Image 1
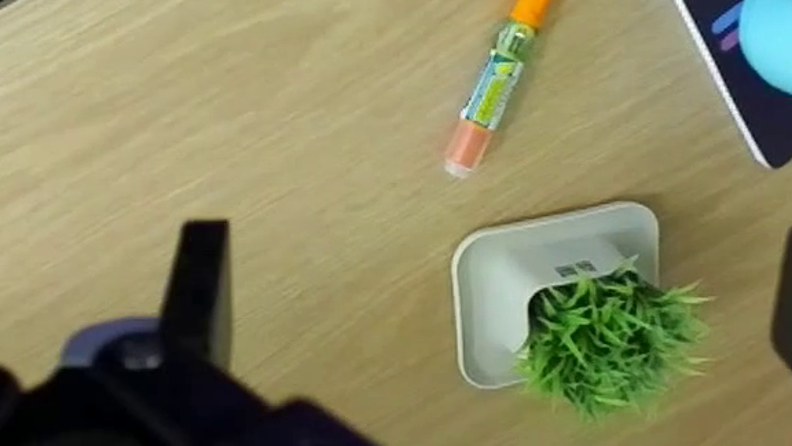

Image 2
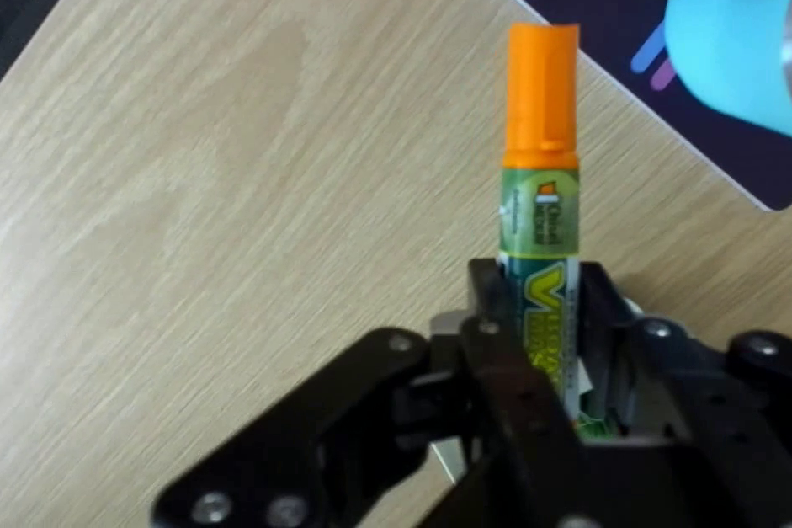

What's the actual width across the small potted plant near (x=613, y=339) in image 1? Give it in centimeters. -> 10.0
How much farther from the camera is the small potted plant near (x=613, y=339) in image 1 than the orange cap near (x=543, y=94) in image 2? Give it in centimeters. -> 43.1
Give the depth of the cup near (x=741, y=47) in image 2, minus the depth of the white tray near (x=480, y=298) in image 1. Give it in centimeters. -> -42.4
